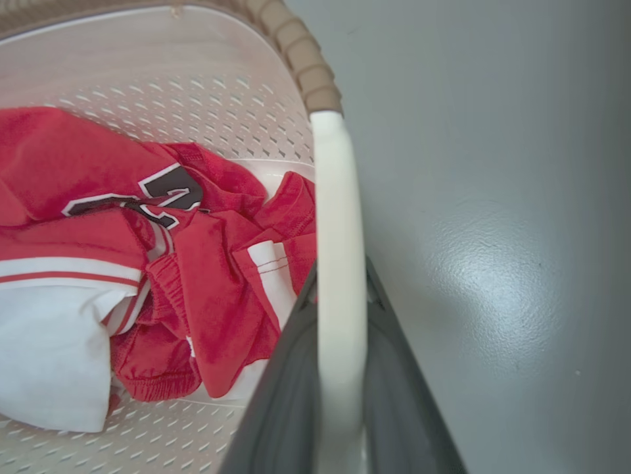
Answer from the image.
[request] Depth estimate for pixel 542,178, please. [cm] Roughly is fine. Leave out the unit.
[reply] 20
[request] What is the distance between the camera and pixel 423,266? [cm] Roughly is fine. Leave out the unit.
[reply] 22
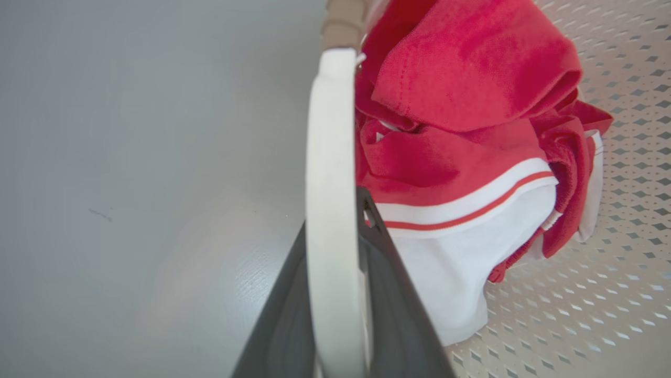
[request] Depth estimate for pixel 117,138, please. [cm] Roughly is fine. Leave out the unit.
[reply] 21
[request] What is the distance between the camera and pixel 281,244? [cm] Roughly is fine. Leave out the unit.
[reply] 24
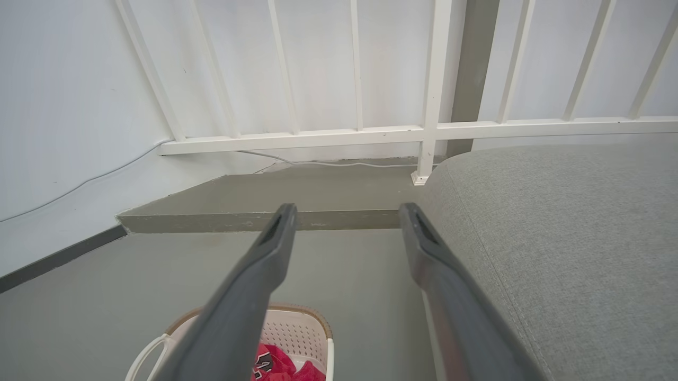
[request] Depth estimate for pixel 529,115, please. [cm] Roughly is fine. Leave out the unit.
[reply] 79
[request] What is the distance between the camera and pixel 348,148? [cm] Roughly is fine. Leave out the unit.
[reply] 102
